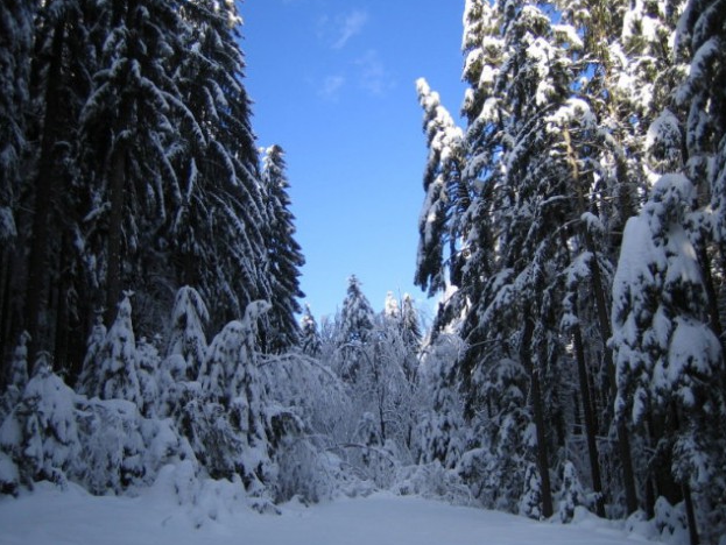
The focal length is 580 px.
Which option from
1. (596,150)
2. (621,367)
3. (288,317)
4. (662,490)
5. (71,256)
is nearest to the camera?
(621,367)

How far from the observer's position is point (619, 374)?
886 cm

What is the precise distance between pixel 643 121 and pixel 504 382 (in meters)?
7.65

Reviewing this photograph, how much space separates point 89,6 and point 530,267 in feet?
40.8

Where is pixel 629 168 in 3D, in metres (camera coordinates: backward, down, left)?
(-12.75, -2.30, -5.89)

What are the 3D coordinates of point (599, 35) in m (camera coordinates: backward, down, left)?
(-14.09, -5.79, -5.78)

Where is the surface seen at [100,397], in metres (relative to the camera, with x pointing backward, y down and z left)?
(-10.38, 2.24, 4.69)

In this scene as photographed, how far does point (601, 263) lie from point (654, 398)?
4.84 m

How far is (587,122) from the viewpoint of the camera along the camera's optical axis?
486 inches

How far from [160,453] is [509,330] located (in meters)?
10.5

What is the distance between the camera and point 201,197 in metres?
16.9

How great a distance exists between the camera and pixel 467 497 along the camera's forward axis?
17110 millimetres

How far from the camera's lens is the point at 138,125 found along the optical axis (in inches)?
532

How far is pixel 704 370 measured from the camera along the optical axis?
7980 millimetres

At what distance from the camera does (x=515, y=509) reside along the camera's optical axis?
15762 millimetres

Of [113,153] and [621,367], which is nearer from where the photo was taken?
[621,367]

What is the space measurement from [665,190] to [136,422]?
9.05 metres

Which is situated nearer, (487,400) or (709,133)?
(709,133)

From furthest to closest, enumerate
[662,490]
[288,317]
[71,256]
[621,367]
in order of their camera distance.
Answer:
[288,317]
[71,256]
[662,490]
[621,367]

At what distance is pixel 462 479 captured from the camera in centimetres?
1725

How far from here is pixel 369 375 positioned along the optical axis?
81.6 ft

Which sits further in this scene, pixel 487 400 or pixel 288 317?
pixel 288 317

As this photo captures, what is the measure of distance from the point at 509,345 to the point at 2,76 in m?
13.8
